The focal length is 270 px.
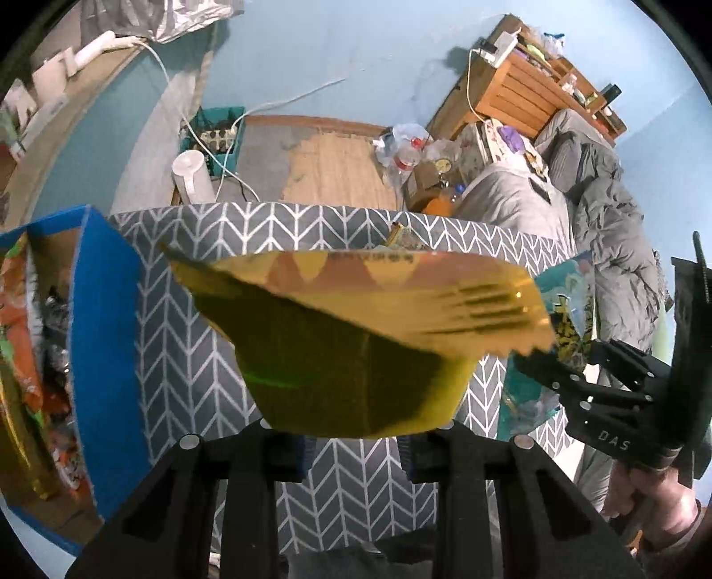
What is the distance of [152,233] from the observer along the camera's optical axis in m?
0.235

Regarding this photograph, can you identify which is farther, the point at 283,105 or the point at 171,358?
the point at 283,105

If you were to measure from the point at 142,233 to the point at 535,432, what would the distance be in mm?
579

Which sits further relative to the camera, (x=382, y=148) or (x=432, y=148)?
(x=382, y=148)

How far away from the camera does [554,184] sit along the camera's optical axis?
0.967 meters

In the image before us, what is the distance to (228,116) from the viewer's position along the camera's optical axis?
981mm

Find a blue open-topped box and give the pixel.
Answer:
(106, 356)

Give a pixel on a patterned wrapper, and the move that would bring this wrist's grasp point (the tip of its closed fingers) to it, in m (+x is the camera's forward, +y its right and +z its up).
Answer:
[400,234], offset (0.134, 0.047, 0.099)

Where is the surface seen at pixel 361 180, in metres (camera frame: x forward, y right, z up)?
(1.186, 0.032, 0.554)

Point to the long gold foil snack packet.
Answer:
(356,347)

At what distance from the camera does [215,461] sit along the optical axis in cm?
6.1

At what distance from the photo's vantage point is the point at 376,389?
51 mm

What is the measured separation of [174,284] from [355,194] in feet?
3.441

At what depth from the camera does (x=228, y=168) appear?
0.951 meters

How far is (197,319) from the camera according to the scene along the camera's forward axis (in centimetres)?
23.3

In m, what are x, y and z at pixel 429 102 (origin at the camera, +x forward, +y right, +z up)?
(1.065, 0.375, 0.984)

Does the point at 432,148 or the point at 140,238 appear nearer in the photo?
the point at 140,238

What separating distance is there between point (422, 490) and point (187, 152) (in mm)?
1096

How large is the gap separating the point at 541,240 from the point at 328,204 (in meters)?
0.890

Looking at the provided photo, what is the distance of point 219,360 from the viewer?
0.229m
